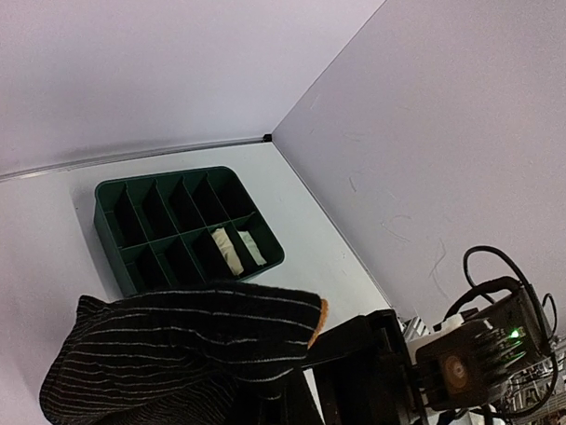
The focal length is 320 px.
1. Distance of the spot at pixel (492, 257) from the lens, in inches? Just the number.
27.9
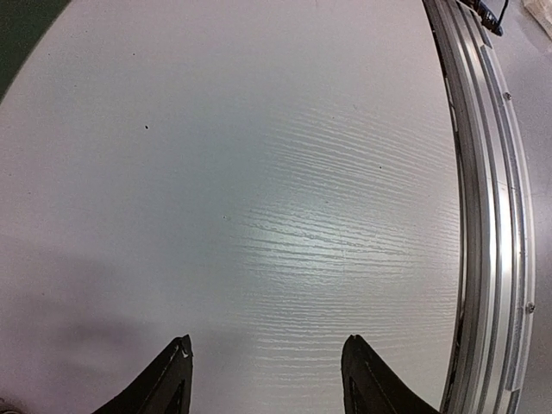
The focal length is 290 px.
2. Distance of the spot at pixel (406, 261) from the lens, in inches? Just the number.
7.7
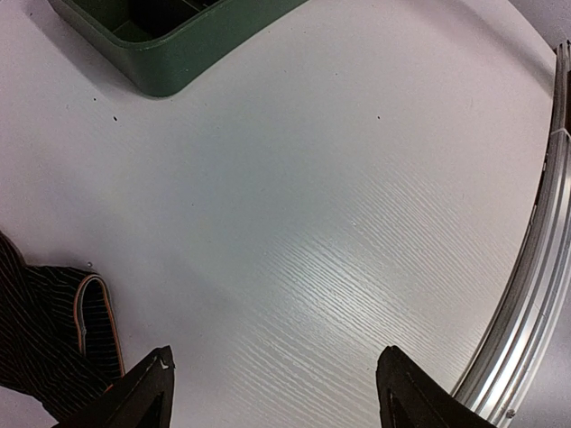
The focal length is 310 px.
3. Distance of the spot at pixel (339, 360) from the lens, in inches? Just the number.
8.9
